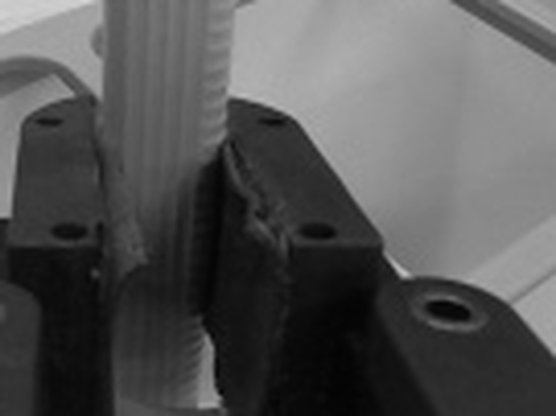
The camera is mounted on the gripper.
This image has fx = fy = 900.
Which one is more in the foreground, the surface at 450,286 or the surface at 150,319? The surface at 450,286.
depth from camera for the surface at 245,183 About 8.9cm.
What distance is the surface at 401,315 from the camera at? About 7.3cm.
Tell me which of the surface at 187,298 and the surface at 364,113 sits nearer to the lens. The surface at 187,298.
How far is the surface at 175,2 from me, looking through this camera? About 8.4cm.
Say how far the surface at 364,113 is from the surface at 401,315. About 13.7cm.
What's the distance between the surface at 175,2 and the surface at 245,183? About 1.9cm.
